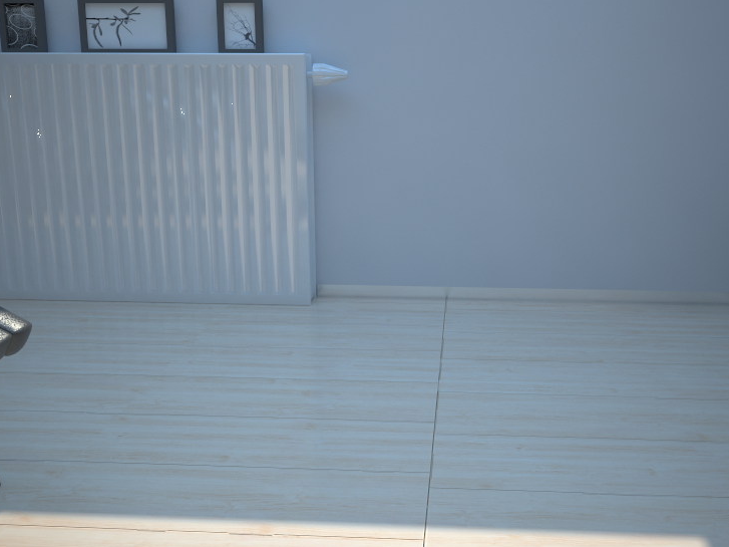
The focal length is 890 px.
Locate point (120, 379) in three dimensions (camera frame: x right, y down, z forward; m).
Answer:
(-0.60, 0.26, 2.24)

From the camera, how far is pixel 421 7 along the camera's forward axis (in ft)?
9.12

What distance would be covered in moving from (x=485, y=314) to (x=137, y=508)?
146 cm

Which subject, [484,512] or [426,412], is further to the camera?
[426,412]

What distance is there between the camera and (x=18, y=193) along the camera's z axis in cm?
294

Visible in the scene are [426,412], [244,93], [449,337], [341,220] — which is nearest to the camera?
[426,412]

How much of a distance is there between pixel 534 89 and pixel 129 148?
130cm

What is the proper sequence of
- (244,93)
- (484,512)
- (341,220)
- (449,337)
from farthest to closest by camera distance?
(341,220)
(244,93)
(449,337)
(484,512)

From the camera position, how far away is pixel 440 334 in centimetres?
258

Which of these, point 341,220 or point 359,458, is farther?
point 341,220

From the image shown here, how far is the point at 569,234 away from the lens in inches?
114

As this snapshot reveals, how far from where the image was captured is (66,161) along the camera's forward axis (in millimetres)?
2894

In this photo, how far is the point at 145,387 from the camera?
2.18 metres

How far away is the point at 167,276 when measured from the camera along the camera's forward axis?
2.94 meters

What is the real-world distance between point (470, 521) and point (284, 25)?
1846mm

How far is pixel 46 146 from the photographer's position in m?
2.89

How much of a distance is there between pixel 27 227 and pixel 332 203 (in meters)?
1.00

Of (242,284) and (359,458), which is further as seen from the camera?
(242,284)

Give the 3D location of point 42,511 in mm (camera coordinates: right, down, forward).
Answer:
(-561, 415, 1584)

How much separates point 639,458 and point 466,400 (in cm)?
45

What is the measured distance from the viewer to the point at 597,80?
2.77 metres

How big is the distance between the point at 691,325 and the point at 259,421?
4.60ft

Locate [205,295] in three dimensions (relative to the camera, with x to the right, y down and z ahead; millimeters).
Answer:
(-521, 72, 2941)
